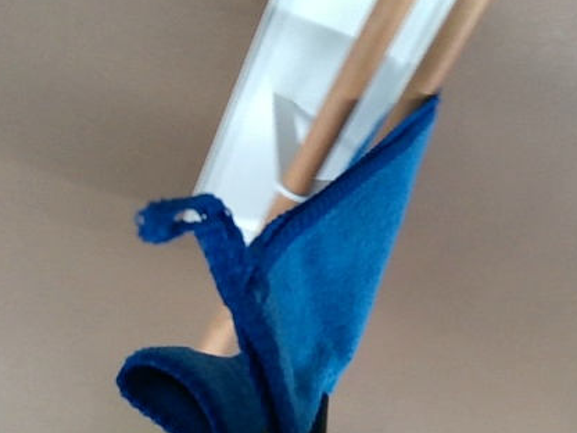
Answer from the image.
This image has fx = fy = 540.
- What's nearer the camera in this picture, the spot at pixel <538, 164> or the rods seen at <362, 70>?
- The rods seen at <362, 70>.
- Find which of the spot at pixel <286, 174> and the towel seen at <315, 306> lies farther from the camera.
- The spot at pixel <286, 174>.
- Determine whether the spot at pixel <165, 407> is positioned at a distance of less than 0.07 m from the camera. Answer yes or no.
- No.
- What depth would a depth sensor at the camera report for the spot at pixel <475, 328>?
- Around 0.495 m.
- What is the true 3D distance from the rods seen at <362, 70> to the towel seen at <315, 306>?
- Around 0.123 m.
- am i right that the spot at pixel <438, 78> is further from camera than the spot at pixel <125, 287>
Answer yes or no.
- No.
